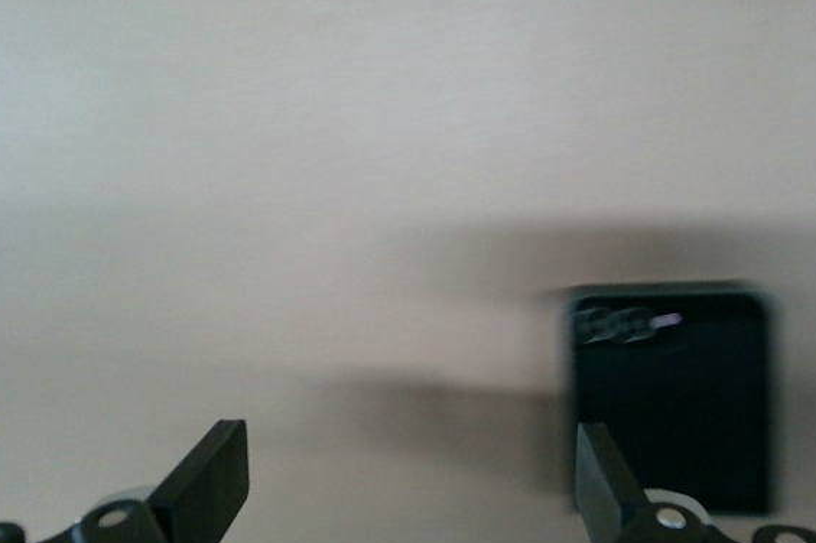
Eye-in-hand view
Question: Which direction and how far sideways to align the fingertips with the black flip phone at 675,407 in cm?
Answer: 8.6 right

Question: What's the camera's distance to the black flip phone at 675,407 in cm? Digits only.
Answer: 18.6

